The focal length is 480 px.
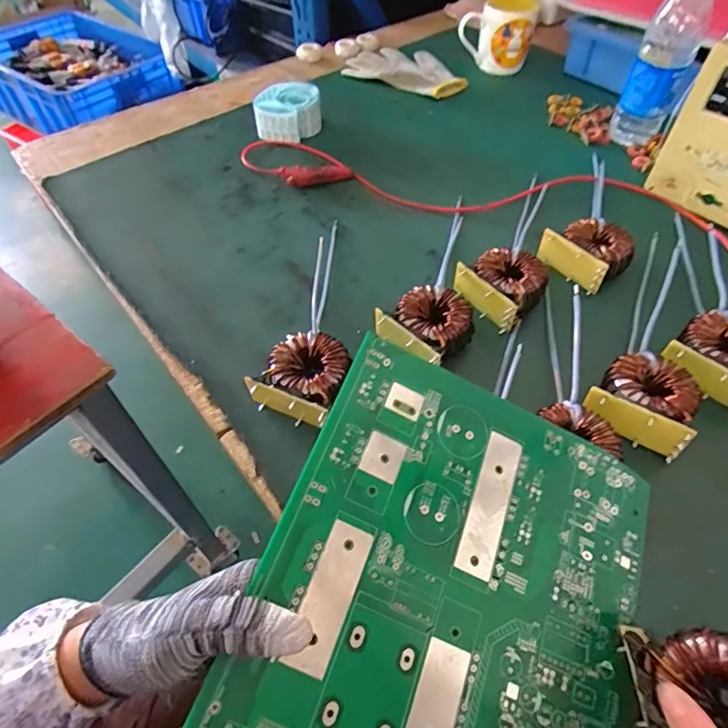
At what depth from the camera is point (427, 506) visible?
290 mm

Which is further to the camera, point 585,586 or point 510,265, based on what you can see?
point 510,265

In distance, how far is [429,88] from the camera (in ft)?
2.504

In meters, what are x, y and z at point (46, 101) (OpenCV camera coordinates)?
(-0.908, -0.749, 1.375)

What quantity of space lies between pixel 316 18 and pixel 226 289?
2.546ft

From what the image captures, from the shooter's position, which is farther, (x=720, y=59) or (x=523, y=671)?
(x=720, y=59)

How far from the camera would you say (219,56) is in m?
1.369

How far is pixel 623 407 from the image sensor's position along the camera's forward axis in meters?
0.373

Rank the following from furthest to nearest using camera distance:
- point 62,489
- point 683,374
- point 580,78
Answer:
point 62,489
point 580,78
point 683,374

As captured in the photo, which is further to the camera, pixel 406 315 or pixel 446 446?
pixel 406 315

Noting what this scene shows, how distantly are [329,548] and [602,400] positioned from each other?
248 mm

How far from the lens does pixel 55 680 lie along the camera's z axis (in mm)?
256

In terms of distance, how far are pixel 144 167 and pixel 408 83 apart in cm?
42.5

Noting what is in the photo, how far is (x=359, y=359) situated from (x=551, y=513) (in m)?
0.159

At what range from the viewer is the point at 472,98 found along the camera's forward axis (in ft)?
2.528

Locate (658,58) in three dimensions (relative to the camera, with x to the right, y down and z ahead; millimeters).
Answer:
(364, -378, 595)

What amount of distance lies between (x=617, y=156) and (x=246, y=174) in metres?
0.506

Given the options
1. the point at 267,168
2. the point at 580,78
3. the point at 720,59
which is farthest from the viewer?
the point at 580,78

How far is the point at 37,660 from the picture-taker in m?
0.258

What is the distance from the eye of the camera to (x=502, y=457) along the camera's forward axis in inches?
12.42

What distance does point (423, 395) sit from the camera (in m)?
0.319

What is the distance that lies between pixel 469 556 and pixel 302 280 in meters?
0.337

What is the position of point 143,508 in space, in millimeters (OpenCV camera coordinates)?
(-516, 336, 1125)
